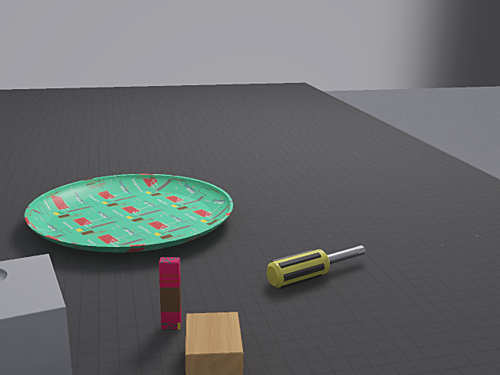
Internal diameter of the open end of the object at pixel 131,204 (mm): 238 millimetres
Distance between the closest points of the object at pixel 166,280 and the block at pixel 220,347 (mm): 25 millimetres
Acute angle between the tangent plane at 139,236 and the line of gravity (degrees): 90 deg
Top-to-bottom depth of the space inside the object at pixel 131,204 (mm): 17 millimetres
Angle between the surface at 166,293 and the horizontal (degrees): 90 deg
